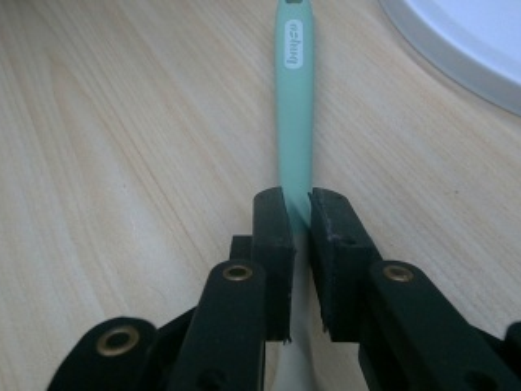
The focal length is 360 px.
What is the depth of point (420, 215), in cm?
11.9
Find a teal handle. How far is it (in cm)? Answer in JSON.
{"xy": [293, 51], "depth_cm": 11.7}
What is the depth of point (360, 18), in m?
0.155
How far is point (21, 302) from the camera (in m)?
0.116
